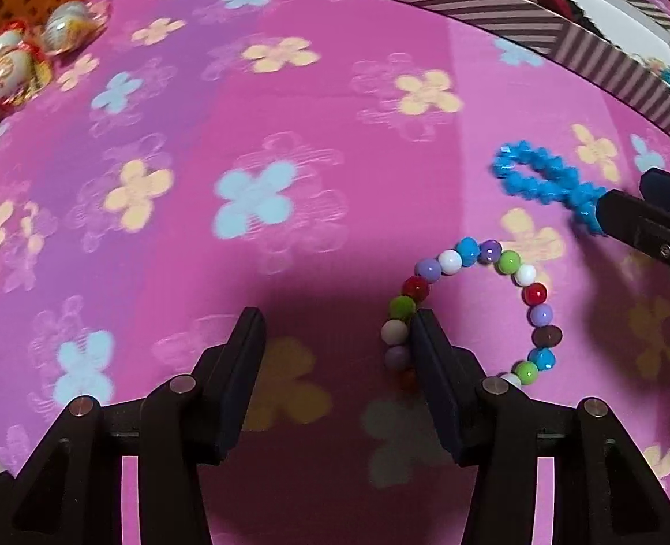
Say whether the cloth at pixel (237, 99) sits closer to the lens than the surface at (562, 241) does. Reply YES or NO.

NO

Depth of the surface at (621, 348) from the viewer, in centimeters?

12.1 cm

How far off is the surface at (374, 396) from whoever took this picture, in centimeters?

12.1 cm

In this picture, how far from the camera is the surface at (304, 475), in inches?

4.4 in

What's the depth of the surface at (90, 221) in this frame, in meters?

0.146 m

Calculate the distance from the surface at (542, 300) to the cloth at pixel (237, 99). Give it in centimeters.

17.6 cm

